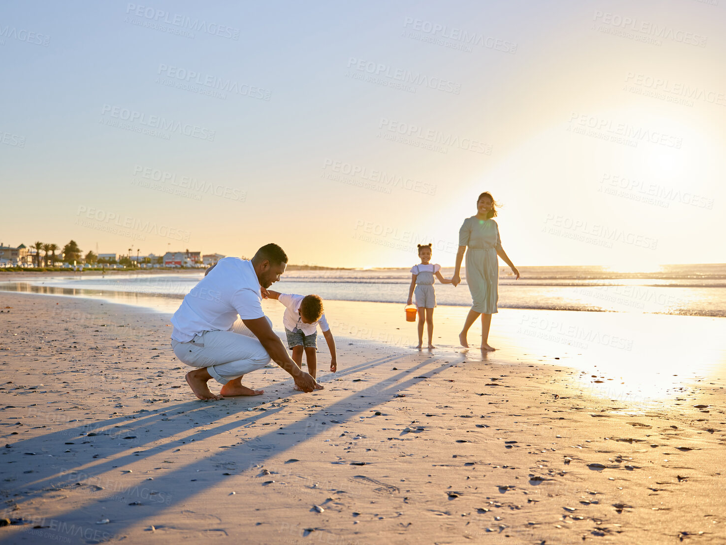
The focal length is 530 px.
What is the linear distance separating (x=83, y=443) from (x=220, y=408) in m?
1.18

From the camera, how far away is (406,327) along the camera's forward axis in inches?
436

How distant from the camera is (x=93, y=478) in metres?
2.84

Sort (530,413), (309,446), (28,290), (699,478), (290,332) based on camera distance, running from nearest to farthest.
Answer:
1. (699,478)
2. (309,446)
3. (530,413)
4. (290,332)
5. (28,290)

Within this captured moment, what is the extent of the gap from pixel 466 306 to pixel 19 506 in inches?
592

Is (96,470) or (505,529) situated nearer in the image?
(505,529)

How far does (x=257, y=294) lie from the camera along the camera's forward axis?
420cm

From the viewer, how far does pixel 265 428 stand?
12.6 ft

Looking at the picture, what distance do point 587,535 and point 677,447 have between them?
1572 millimetres

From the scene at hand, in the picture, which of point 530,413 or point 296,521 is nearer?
point 296,521

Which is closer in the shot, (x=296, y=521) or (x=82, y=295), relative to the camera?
(x=296, y=521)

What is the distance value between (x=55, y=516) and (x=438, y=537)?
1.70 meters

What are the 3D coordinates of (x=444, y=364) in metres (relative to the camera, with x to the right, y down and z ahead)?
(1.02, 1.16, 6.61)

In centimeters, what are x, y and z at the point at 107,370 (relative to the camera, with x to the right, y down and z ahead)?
(-288, 111, 608)

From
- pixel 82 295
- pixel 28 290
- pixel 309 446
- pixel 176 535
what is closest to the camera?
pixel 176 535

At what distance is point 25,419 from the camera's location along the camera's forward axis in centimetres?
402

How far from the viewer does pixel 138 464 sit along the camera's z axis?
3.05 m

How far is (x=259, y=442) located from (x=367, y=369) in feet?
9.54

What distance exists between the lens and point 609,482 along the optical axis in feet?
9.21

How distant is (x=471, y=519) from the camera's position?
7.85ft

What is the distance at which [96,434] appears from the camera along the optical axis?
11.9ft

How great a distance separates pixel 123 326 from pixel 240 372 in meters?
7.25

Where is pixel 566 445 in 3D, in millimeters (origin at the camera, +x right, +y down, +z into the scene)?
(1325, 1124, 3411)
